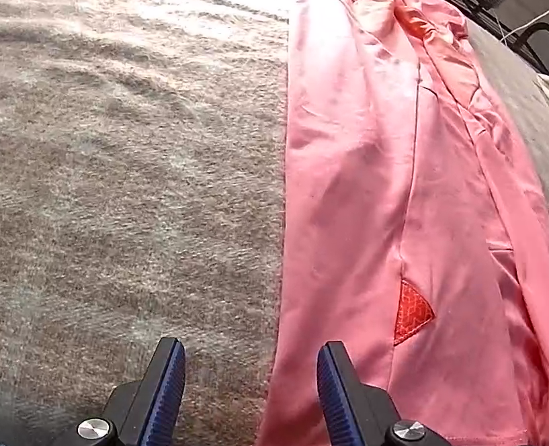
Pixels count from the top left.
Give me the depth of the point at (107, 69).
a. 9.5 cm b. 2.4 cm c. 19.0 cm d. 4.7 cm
c.
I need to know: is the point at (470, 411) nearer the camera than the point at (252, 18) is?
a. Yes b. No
a.
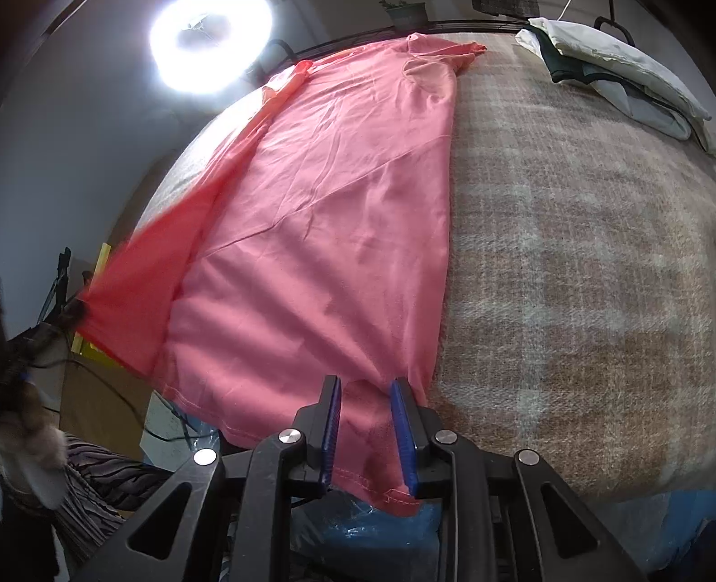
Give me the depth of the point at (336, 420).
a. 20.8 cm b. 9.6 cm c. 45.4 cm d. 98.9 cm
b.
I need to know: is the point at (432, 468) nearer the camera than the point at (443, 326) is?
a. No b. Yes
b.
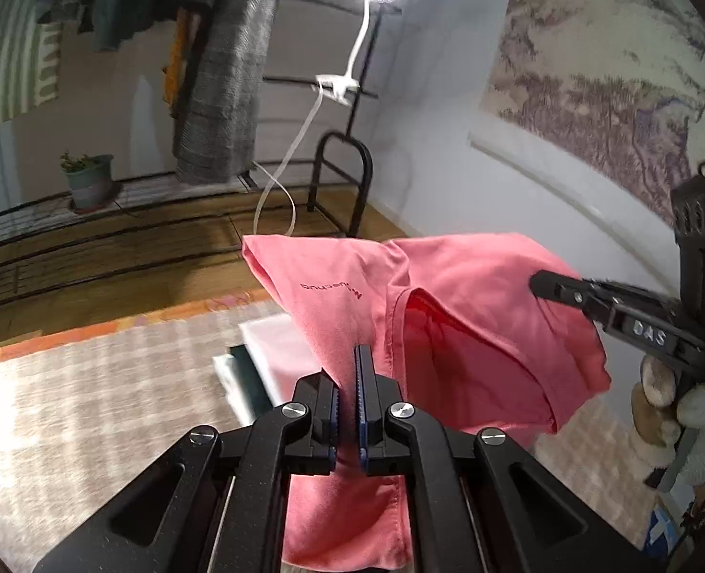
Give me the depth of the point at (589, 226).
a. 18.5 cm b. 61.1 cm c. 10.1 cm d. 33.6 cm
b.
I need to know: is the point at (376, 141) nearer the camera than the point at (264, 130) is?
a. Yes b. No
b.
